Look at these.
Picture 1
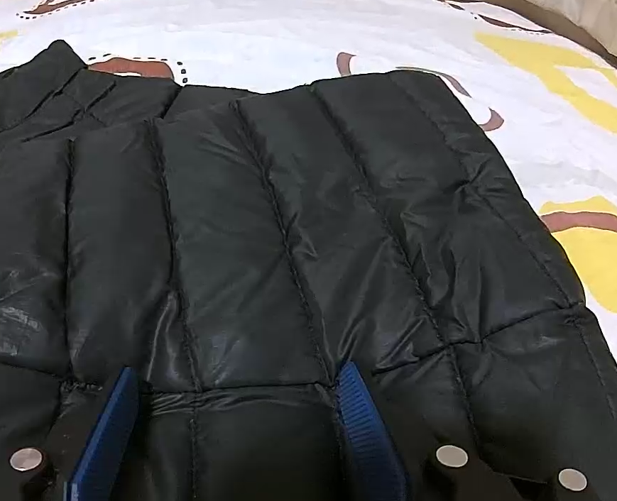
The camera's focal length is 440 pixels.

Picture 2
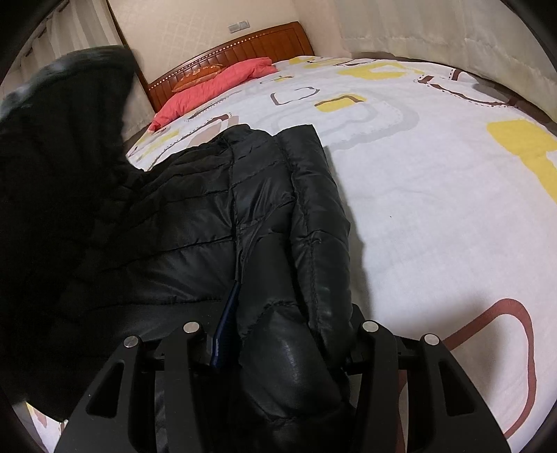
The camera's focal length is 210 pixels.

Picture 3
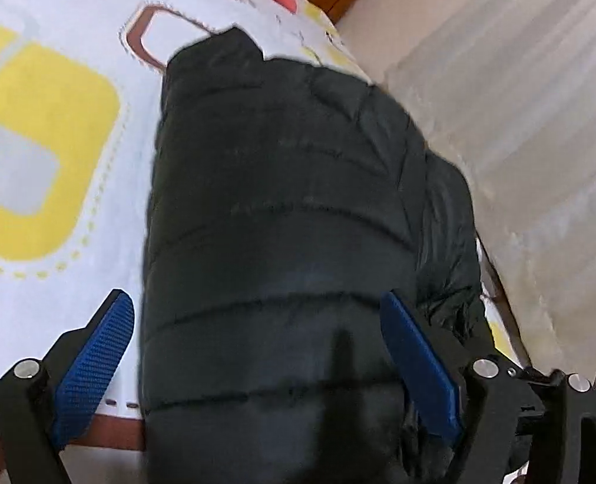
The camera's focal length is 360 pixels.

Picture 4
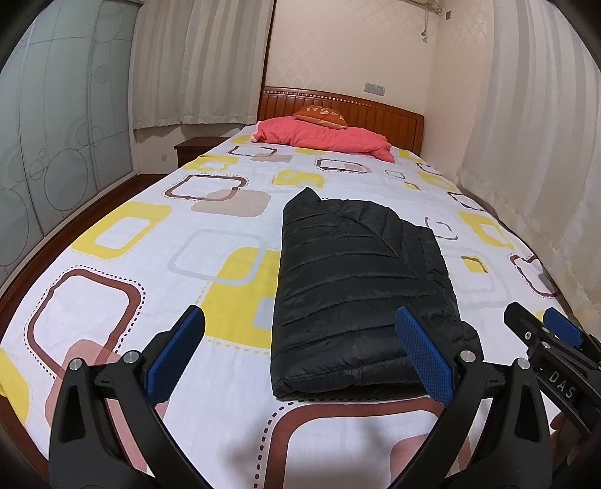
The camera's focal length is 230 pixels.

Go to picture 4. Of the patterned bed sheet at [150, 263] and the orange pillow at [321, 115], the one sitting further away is the orange pillow.
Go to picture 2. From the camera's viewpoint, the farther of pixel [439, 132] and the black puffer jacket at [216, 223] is pixel [439, 132].
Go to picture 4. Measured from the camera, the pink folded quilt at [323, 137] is 130.6 cm away.
